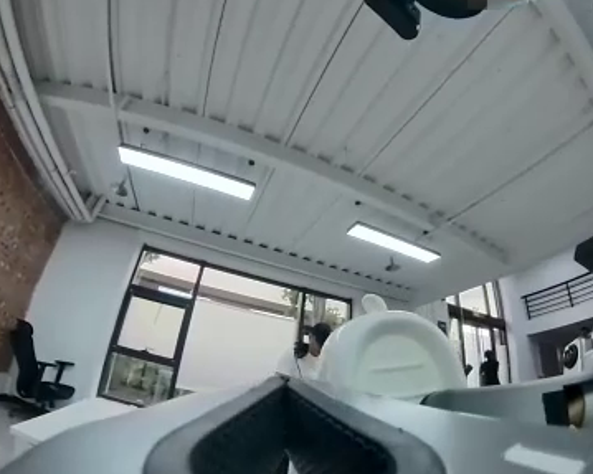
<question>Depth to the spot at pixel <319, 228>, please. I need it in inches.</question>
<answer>In this image, the depth of the spot at pixel <319, 228> is roughly 122.0 inches.</answer>
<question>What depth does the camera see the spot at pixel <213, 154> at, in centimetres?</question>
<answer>Relative to the camera, the spot at pixel <213, 154> sits at a depth of 219.7 centimetres.</answer>
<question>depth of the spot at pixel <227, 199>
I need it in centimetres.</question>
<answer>In this image, the depth of the spot at pixel <227, 199> is roughly 275.9 centimetres.</answer>
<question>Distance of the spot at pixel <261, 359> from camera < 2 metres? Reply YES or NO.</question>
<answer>NO</answer>
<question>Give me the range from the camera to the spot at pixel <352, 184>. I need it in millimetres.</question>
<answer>From where the picture was taken, the spot at pixel <352, 184> is about 2169 millimetres away.</answer>
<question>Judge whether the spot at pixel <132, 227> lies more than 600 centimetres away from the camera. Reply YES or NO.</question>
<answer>NO</answer>
